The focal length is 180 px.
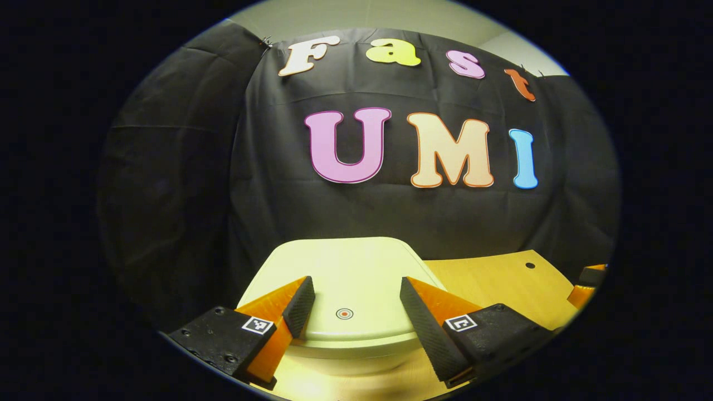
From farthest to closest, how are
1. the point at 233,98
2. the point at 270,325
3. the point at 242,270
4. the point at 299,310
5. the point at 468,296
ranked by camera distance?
the point at 242,270
the point at 233,98
the point at 468,296
the point at 299,310
the point at 270,325

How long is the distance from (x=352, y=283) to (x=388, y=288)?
38 millimetres

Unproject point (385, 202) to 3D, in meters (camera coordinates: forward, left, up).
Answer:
(0.632, -0.109, 0.004)

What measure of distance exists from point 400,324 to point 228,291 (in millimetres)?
822

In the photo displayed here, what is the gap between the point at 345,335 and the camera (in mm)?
102

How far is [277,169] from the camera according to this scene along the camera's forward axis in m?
0.665

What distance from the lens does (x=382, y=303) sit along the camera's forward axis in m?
0.139

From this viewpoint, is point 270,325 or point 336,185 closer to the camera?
point 270,325

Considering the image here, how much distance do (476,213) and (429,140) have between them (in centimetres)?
36.4

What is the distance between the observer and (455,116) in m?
0.516

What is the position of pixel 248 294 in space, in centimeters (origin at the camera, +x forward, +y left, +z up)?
(13.5, 10.9, -10.6)

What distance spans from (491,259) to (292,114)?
3.454 feet

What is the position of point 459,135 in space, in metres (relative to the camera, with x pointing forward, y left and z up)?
(0.525, -0.381, 0.284)

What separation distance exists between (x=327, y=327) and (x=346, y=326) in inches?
0.60

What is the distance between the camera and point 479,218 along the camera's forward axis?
1.898 feet

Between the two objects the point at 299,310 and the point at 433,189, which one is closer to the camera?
the point at 299,310

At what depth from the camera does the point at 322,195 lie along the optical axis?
0.664 m

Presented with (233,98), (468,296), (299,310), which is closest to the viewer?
(299,310)

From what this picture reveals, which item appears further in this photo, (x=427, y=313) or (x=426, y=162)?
(x=426, y=162)

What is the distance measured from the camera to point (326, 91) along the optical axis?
0.554 meters

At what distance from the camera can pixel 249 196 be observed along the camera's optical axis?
0.691 metres

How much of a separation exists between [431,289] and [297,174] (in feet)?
2.113

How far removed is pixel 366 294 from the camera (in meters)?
0.154
